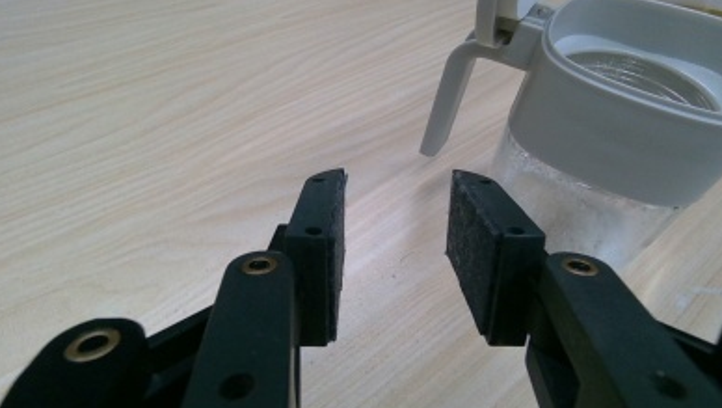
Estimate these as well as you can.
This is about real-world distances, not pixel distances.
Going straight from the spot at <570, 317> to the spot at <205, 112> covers 25.2 centimetres.
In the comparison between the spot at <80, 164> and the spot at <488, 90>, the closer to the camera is the spot at <80, 164>.
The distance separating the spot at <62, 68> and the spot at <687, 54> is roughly 36.9 centimetres.
